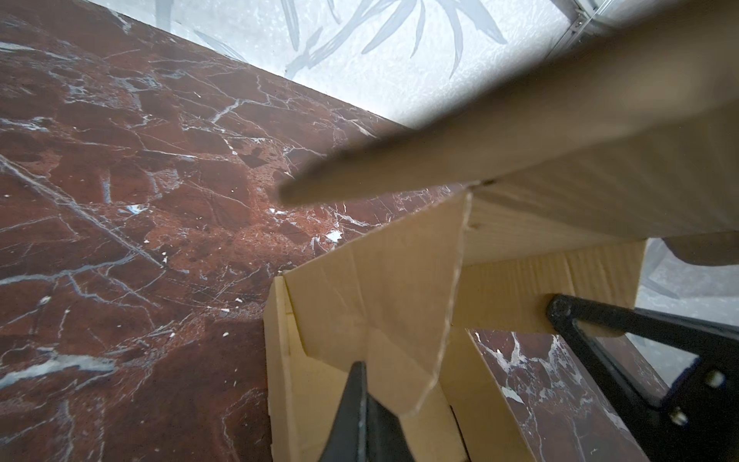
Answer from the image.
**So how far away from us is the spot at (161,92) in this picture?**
Roughly 31.1 cm.

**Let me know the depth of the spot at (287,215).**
Roughly 28.3 cm.

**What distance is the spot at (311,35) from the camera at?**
Roughly 50.2 cm.

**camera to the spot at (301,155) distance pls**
Roughly 36.5 cm.

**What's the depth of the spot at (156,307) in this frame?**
Roughly 17.5 cm.

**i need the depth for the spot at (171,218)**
Roughly 21.9 cm.

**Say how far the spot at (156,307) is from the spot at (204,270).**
Roughly 3.8 cm.

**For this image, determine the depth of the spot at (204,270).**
Roughly 20.5 cm.

